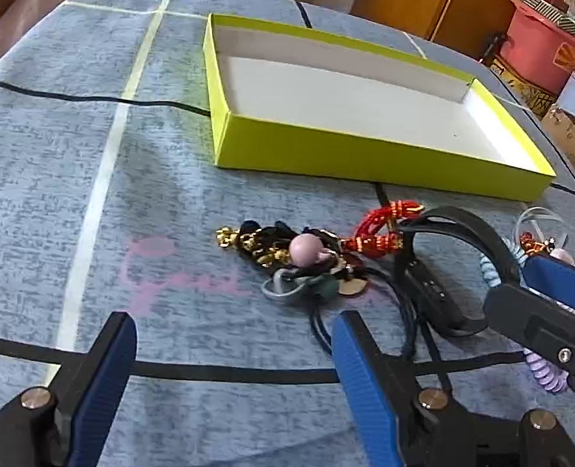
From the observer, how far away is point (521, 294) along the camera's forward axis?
12.5 cm

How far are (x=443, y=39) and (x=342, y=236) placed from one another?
1166 millimetres

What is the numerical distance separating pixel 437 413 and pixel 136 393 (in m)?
0.097

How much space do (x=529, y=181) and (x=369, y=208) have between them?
15.5 cm

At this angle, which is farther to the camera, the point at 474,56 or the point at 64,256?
the point at 474,56

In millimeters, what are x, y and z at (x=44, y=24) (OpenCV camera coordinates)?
(-203, -180, 261)

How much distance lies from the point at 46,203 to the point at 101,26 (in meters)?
0.208

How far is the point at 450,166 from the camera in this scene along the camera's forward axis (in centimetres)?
24.0

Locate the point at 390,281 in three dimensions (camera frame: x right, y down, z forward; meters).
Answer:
(0.050, 0.023, 0.188)

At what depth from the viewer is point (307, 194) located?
0.708 feet

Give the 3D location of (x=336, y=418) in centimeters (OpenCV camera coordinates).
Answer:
(2.0, 6.9, 13.8)

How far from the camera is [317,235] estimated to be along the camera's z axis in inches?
7.26

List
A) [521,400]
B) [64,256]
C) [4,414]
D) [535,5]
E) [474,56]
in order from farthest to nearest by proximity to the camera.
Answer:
[474,56] → [535,5] → [521,400] → [64,256] → [4,414]

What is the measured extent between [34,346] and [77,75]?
0.621 ft

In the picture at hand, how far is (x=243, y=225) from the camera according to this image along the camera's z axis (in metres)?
0.173

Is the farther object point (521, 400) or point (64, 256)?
point (521, 400)

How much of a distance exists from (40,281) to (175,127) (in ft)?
0.395

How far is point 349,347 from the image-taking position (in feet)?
0.346

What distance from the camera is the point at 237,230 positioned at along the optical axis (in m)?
0.184

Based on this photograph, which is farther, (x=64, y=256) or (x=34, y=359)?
(x=64, y=256)

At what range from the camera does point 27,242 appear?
0.465ft

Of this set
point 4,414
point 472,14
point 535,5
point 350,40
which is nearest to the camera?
point 4,414

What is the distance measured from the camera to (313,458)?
0.415 feet
